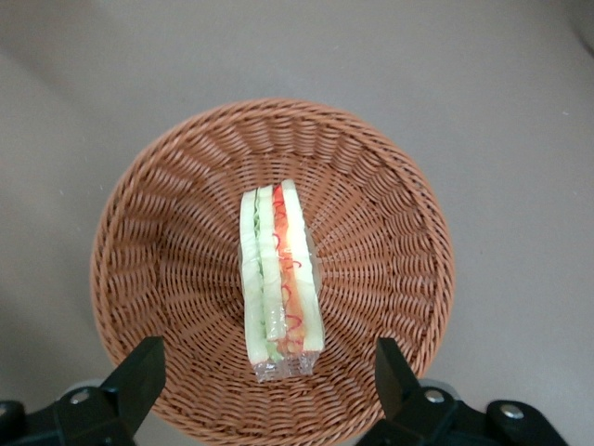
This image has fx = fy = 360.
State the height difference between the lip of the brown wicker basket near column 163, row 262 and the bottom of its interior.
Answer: Around 4.4 cm.
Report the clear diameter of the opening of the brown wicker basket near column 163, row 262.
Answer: Around 27.1 cm.
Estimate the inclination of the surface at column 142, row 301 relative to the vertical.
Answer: Around 39°.
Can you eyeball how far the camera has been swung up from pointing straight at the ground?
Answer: Around 5°.
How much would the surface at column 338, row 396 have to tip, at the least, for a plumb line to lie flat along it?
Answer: Around 37°.
